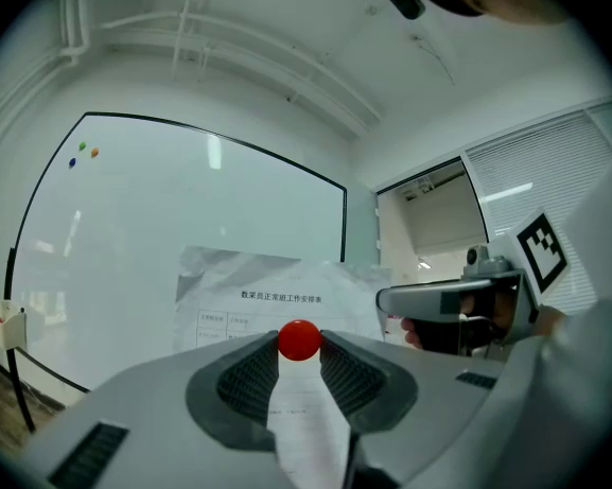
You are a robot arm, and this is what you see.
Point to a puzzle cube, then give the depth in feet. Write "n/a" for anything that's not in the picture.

n/a

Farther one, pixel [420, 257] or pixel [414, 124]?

pixel [420, 257]

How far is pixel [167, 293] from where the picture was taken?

1.0 ft

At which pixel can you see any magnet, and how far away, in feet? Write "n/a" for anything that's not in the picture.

[300, 342], 0.3 ft

